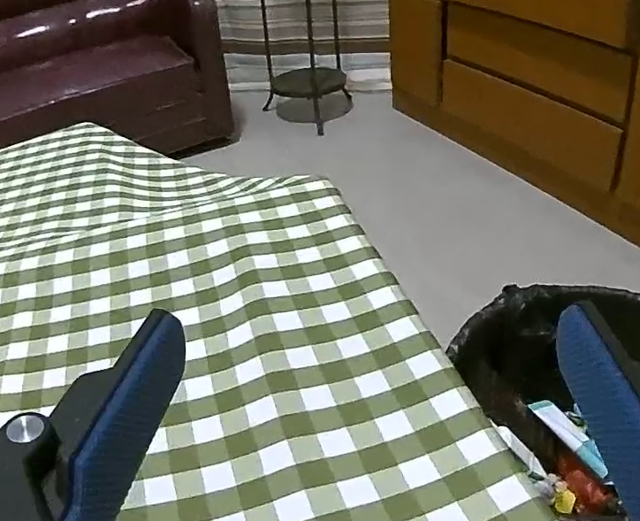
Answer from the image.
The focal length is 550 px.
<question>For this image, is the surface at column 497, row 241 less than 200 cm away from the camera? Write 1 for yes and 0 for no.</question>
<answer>1</answer>
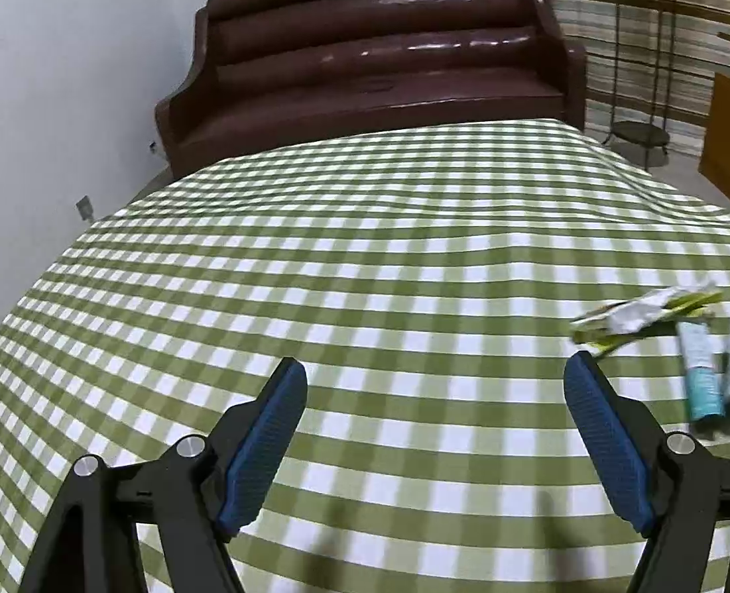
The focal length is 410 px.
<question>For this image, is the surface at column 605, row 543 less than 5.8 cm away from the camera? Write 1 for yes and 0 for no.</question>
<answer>0</answer>
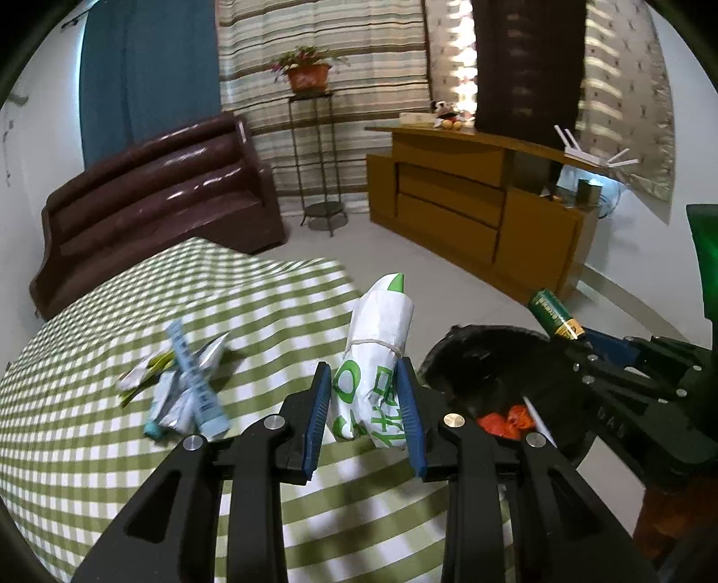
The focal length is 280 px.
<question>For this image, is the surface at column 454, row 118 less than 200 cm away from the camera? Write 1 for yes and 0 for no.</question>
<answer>1</answer>
